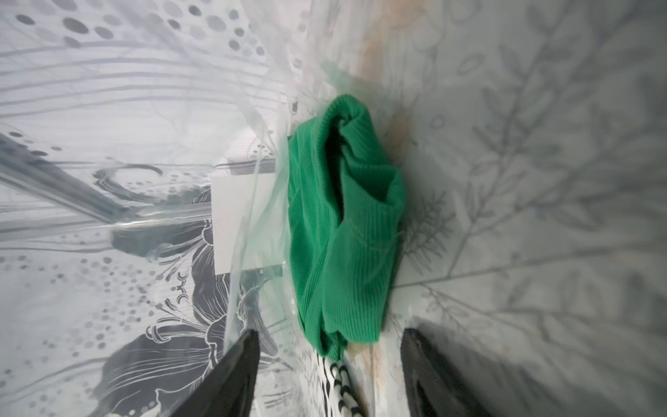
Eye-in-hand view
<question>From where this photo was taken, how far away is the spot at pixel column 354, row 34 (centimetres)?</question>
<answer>11.9 centimetres</answer>
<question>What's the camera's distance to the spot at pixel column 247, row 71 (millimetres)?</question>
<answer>290 millimetres</answer>
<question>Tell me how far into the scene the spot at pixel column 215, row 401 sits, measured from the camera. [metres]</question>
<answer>0.061 metres</answer>
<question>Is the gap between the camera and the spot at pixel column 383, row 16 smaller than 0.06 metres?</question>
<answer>no</answer>
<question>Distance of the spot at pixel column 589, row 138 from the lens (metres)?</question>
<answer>0.039 metres</answer>
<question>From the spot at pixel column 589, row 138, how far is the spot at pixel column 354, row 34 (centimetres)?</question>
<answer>11.2 centimetres</answer>
